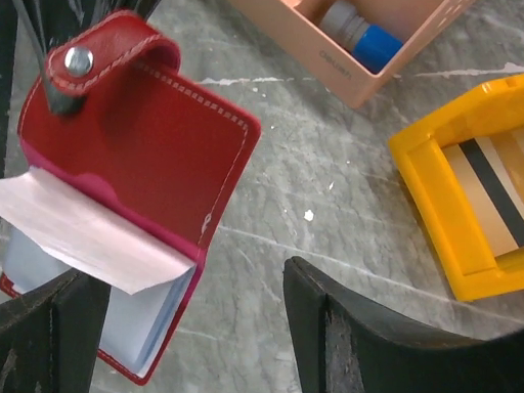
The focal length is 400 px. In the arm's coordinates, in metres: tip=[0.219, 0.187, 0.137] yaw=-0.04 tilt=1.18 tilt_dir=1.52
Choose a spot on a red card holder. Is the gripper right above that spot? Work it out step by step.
Red card holder: at (155, 145)
Where the gripper would land: (202, 271)
Gap right in the picture ≈ -0.019 m
Gap up in the picture ≈ 0.042 m
Picture right, in the arm's axes = (cos(yaw), sin(yaw)) = (cos(-0.04), sin(-0.04)) = (0.999, -0.040)
Picture up, in the arm's axes = (-sin(yaw), cos(yaw)) = (0.040, 0.999)
Move = gap right × picture right + gap up × picture up = -0.019 × (0.999, -0.040) + 0.042 × (0.040, 0.999) = (-0.017, 0.043) m
New position = tip + move = (0.219, 0.187) + (-0.017, 0.043) = (0.202, 0.230) m
Length of the move = √((-0.017)² + 0.043²) = 0.046 m
Lined up (within 0.02 m)? 0.046 ≥ 0.02, so no
